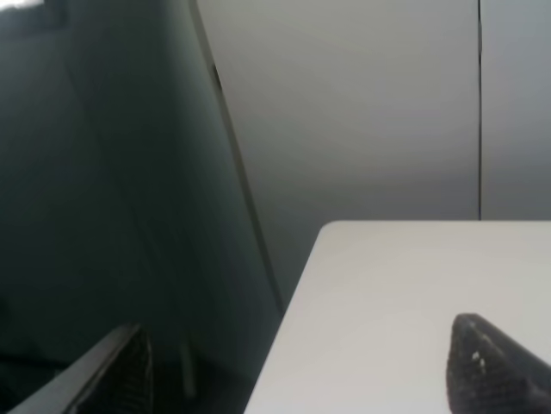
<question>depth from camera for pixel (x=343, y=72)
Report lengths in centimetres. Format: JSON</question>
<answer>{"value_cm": 86.3}</answer>
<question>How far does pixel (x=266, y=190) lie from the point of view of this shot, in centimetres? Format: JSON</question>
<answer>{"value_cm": 104.9}</answer>
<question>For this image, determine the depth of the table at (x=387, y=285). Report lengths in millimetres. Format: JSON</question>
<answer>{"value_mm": 717}</answer>
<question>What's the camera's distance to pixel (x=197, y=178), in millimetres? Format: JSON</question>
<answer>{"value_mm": 1027}</answer>
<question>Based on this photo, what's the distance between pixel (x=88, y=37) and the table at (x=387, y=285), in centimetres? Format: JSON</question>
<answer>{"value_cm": 58.9}</answer>
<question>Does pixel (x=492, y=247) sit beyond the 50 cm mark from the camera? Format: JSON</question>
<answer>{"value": true}</answer>
